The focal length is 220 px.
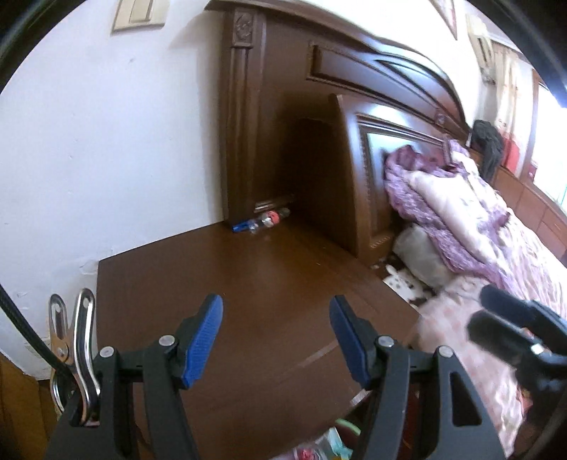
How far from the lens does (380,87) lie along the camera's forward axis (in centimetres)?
41.9

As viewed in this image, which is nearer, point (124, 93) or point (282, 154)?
point (124, 93)

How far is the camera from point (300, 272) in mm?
351

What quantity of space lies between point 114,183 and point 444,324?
60.6cm

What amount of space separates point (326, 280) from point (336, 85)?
40.7 cm

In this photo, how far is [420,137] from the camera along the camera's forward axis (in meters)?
0.505

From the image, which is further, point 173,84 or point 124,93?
point 173,84

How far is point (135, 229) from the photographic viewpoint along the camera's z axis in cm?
35.4

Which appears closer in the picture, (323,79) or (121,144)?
(121,144)

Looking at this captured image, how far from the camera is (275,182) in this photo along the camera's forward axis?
453 mm

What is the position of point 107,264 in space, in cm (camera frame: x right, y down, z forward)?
(-32.2, 4.4, 32.6)

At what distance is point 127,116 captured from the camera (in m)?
0.239

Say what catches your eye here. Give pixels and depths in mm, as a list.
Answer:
- brown nightstand (248, 283): 326 mm
- white wall (106, 142): 240 mm

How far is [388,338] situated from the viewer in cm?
7.4

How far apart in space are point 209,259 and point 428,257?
17.38 inches

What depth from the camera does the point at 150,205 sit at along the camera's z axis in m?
0.350

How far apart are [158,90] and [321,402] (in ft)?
1.575

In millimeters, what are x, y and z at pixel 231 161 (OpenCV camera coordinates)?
(-75, -140, 357)
